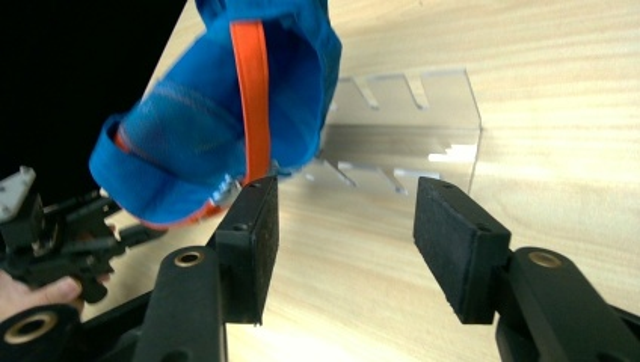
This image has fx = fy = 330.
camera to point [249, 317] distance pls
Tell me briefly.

Depth: 7.7 centimetres.

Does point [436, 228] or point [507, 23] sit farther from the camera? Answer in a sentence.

The more distant is point [507, 23].

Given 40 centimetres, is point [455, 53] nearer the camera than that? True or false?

true

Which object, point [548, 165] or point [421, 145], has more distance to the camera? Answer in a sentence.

It's point [421, 145].

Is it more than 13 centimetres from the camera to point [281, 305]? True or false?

true

